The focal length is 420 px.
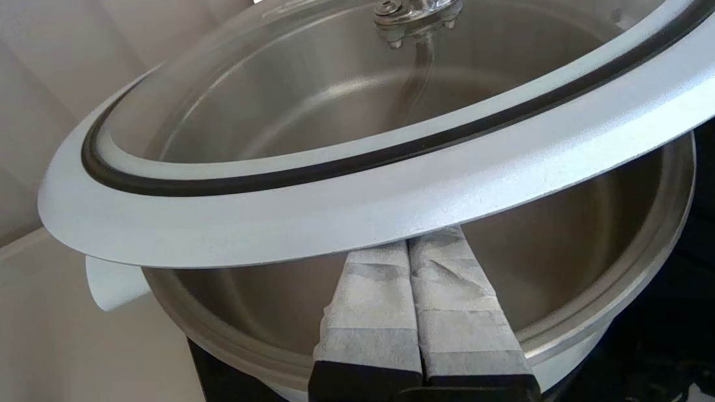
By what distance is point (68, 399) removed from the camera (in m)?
0.30

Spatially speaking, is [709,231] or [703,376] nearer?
[703,376]

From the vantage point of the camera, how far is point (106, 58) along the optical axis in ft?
1.23

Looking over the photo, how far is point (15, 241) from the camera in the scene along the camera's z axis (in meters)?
0.41

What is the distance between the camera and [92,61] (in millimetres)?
372

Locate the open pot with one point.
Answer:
(572, 250)

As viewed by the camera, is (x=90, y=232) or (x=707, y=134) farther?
(x=707, y=134)

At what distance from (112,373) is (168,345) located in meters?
0.04

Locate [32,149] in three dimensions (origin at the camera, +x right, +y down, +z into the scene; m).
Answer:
(-0.297, -0.047, 0.390)

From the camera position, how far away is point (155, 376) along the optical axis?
29.8 centimetres

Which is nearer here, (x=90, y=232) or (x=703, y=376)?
(x=90, y=232)

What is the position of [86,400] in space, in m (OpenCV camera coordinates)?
(-0.191, 0.141, 0.298)

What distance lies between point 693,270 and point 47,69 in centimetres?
52.2

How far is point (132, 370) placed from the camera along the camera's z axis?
30.6 centimetres

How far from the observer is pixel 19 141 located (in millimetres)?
381

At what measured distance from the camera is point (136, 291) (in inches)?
9.48

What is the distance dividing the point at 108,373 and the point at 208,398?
0.09m

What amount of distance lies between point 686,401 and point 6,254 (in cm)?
54.8
